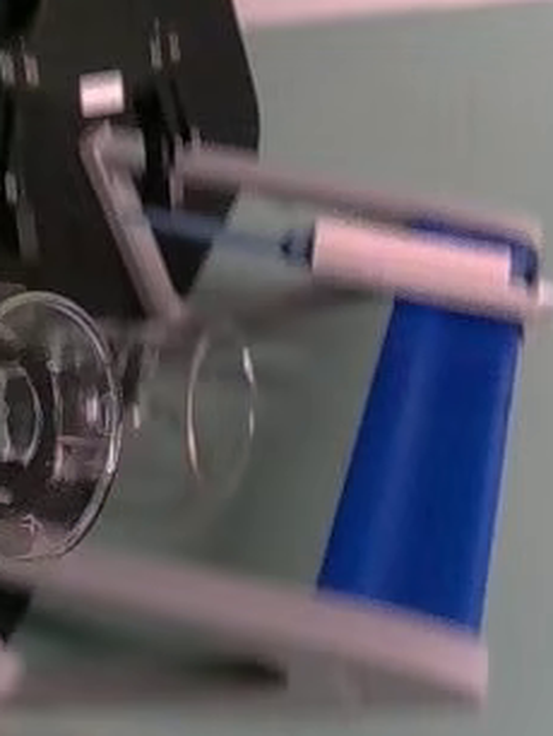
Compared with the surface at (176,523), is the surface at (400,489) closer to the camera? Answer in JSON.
{"estimate": true}

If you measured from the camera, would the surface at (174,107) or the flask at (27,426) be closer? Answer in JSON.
{"estimate": "flask at (27,426)"}

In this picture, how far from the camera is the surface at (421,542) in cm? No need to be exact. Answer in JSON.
{"estimate_cm": 40}

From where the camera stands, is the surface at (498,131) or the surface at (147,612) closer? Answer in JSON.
{"estimate": "surface at (147,612)"}

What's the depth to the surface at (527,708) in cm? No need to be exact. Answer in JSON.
{"estimate_cm": 44}

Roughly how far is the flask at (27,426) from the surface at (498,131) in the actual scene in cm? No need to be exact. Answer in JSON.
{"estimate_cm": 72}

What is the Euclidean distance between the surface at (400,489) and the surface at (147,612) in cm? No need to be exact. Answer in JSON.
{"estimate_cm": 12}

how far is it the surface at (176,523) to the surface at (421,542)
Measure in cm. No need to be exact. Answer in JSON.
{"estimate_cm": 22}

